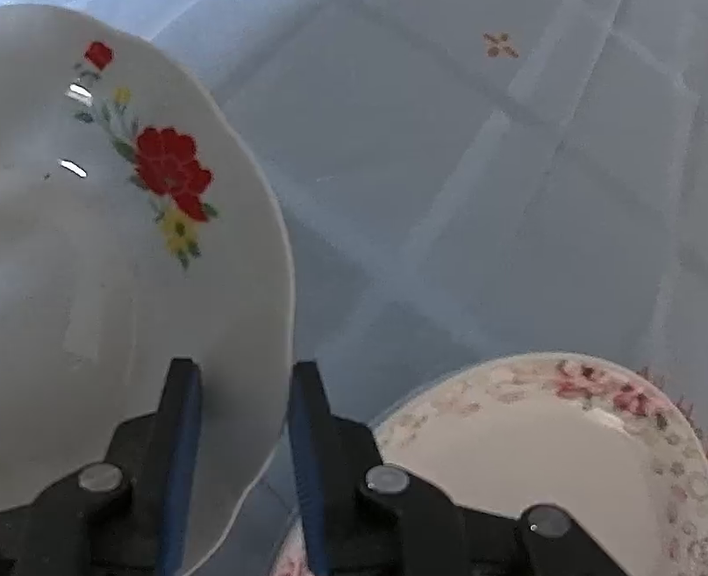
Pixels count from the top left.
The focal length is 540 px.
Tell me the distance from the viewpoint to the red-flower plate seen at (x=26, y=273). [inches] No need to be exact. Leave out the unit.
5
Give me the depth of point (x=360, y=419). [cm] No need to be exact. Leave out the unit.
19
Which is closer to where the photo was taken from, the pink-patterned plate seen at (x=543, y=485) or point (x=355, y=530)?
point (x=355, y=530)
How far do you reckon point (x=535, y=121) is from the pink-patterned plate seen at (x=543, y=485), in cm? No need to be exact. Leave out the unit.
16
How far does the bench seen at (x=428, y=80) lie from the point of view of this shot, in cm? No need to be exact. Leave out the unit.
23
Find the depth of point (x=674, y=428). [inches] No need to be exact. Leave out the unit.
7
